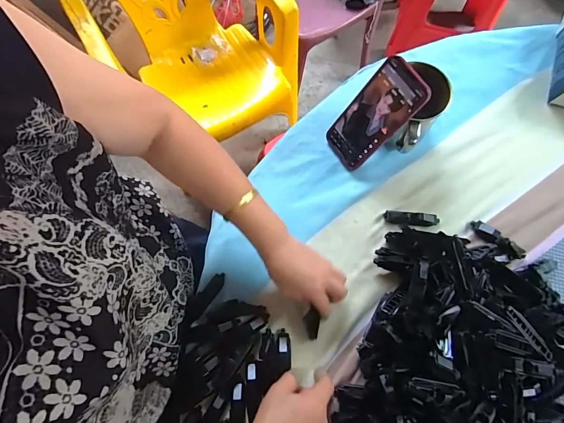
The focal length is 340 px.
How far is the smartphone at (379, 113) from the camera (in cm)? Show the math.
Edge pixels: (332, 151), (416, 71)
Physical size parallel to the image plane ~ 16.4 cm
Size in pixels = sqrt((416 - 332)**2 + (151 - 71)**2) = 116 px
Depth = focal length * physical size / size in pixels = 340 * 16.4 / 116 = 48.1 cm
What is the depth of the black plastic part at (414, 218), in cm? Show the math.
Edge pixels: (383, 216), (439, 221)
Physical size parallel to the image plane ~ 8.4 cm
Size in pixels = sqrt((439 - 383)**2 + (221 - 216)**2) = 56 px
Depth = focal length * physical size / size in pixels = 340 * 8.4 / 56 = 51.0 cm
